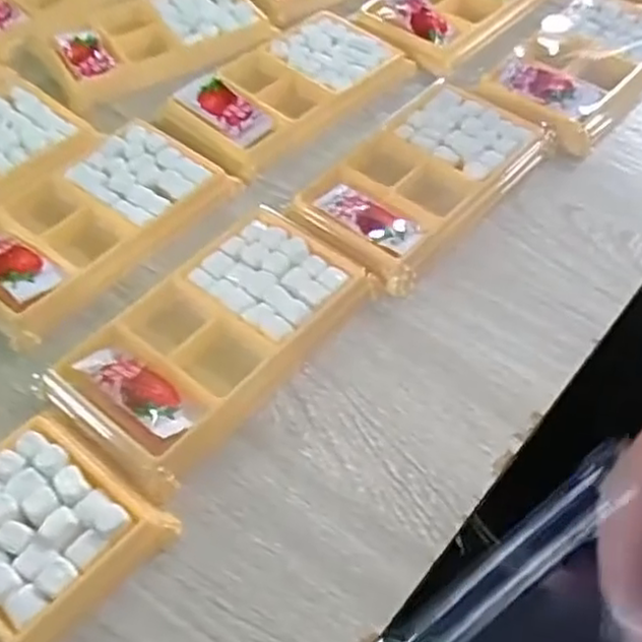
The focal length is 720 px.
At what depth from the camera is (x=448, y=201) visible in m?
0.359

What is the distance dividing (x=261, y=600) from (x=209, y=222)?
0.622 feet

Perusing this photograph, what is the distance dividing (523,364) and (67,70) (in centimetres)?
31.5

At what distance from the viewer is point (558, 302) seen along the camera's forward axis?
32.5 centimetres

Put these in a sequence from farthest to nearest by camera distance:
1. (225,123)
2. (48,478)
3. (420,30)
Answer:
(420,30) > (225,123) > (48,478)

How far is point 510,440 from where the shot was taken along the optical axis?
0.284m

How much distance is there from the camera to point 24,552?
0.255 meters

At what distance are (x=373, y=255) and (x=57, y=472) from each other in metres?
0.162

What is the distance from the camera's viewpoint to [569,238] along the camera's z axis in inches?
13.77

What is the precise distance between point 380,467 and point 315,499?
28 mm

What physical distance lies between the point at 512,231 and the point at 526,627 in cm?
44.1

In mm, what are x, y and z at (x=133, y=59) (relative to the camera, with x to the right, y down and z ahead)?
(-111, -155, 440)

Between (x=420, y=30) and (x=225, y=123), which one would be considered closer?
(x=225, y=123)

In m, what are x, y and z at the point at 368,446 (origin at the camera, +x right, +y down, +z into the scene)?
(0.019, 0.050, 0.285)

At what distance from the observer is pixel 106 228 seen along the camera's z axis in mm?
359

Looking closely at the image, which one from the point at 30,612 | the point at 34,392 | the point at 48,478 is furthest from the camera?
the point at 34,392

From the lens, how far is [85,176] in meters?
0.373

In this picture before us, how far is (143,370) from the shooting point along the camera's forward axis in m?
0.302

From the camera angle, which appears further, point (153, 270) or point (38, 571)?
point (153, 270)

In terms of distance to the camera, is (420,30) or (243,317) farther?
(420,30)

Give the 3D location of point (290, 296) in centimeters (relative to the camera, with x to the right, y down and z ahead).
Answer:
(-1.3, -1.1, 31.9)

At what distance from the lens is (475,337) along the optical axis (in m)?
0.315

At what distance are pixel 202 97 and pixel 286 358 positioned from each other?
0.180 meters
